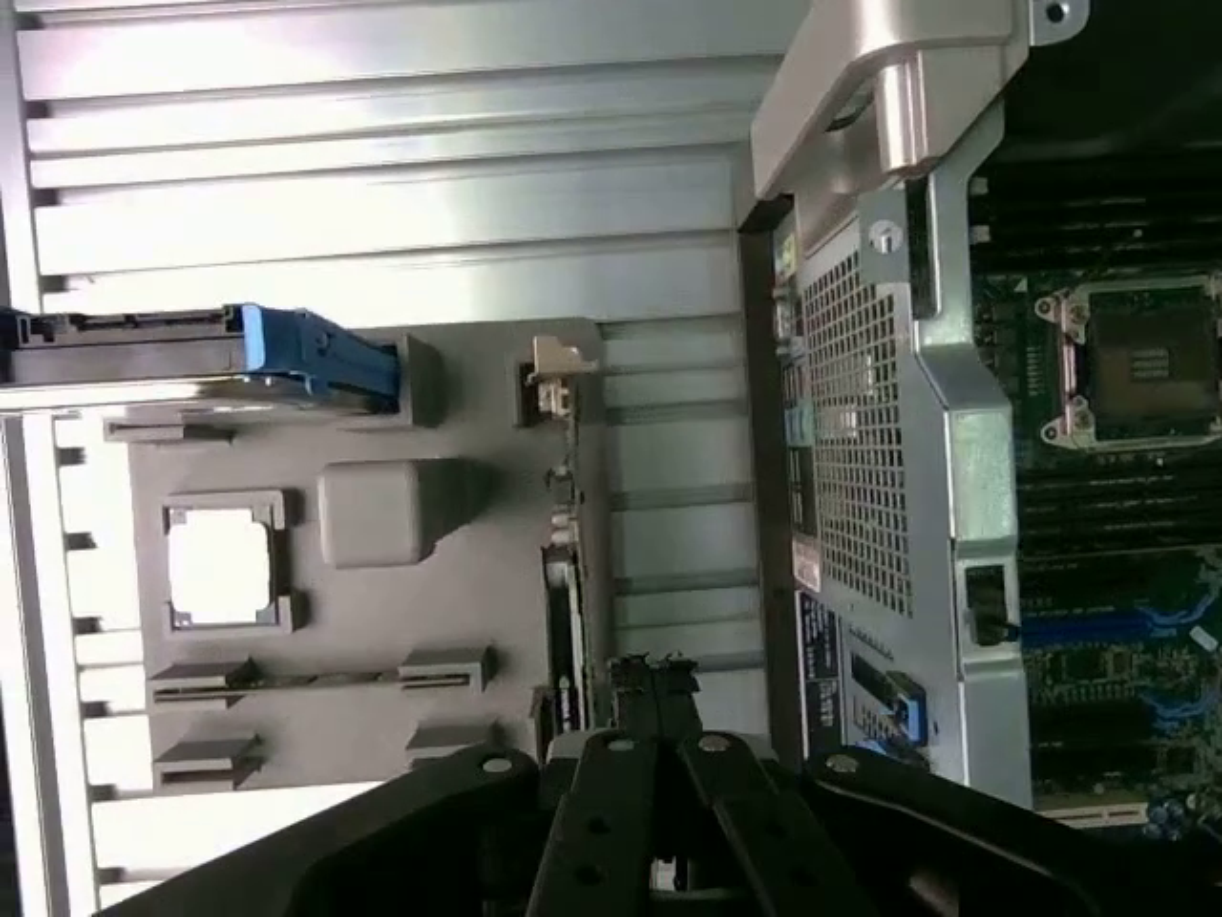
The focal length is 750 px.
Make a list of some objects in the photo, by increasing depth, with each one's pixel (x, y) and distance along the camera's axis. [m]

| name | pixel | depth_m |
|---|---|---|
| gray plastic block | [394, 512] | 0.204 |
| gray plastic block | [180, 684] | 0.320 |
| gray plastic block | [191, 765] | 0.322 |
| gray plastic block | [470, 667] | 0.324 |
| green computer motherboard | [1098, 306] | 0.332 |
| gray plastic block | [432, 740] | 0.334 |

